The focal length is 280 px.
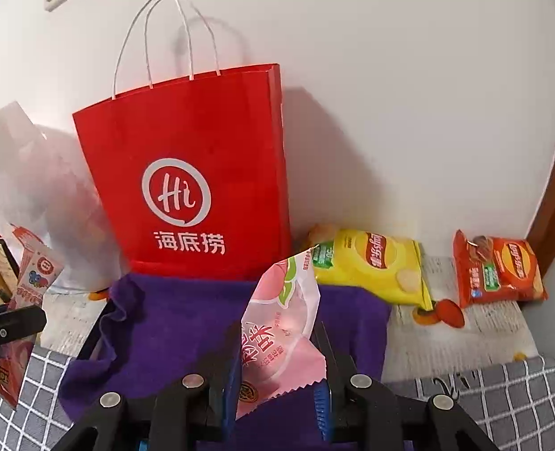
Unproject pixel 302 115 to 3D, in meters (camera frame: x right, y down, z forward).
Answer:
(0.031, -0.140, 0.328)

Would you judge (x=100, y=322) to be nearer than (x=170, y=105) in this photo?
No

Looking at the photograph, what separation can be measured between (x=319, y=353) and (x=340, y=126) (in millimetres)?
305

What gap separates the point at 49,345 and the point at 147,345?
0.598 ft

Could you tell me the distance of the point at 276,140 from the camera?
235 millimetres

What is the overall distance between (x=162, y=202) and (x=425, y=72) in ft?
1.164

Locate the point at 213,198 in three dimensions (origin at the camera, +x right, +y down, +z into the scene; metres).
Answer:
(-0.065, -0.028, 0.276)

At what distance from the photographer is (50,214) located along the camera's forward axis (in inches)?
10.71

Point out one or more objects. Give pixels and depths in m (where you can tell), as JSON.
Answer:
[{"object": "red bag", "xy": [191, 170], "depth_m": 0.260}, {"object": "purple cloth", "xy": [182, 326], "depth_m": 0.311}, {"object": "checked cover", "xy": [495, 402]}, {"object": "pink peach-print snack packet", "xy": [281, 339], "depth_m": 0.102}]

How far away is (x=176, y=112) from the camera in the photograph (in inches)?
8.82

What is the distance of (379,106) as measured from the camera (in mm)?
307

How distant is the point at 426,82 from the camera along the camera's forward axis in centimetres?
27.7

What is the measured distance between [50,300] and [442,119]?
68.0 centimetres

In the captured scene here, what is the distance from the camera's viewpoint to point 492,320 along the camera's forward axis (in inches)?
11.38

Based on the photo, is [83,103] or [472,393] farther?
[83,103]

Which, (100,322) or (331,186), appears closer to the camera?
(100,322)

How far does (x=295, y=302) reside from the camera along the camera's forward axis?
11.4cm

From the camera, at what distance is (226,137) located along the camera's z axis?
9.20 inches
